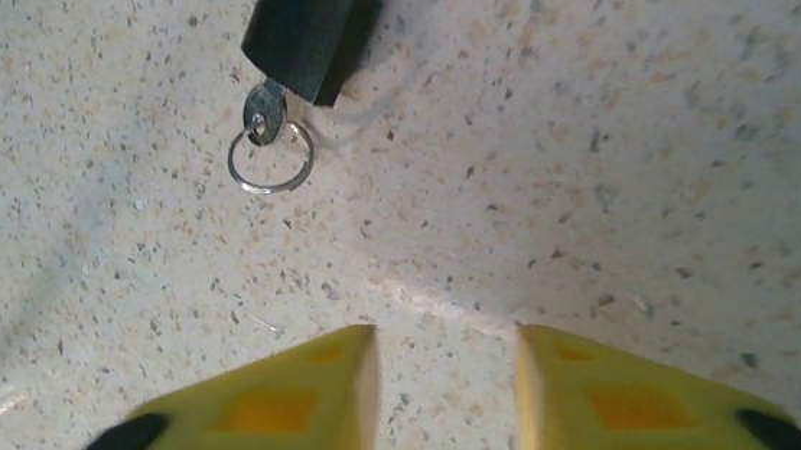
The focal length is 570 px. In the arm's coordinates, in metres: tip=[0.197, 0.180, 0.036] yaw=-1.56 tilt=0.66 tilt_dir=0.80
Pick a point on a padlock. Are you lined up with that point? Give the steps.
Padlock: pixel (311, 26)
Going straight down, the gripper lands at: (516, 306)
Offset right in the image ≈ -0.043 m
Offset up in the image ≈ 0.061 m
Image right, in the arm's axes = (cos(yaw), sin(yaw)) = (cos(-1.56), sin(-1.56)) = (0.011, -1.000)
Image up, in the arm's axes = (-sin(yaw), cos(yaw)) = (1.000, 0.011)
Move = offset right × image right + offset up × image up = -0.043 × (0.011, -1.000) + 0.061 × (1.000, 0.011) = (0.061, 0.044) m
Target = tip + move = (0.197, 0.180) + (0.061, 0.044) = (0.258, 0.224) m
Length of the move = √(0.061² + 0.044²) = 0.075 m
Lined up (within 0.02 m)? 0.075 ≥ 0.02, so no
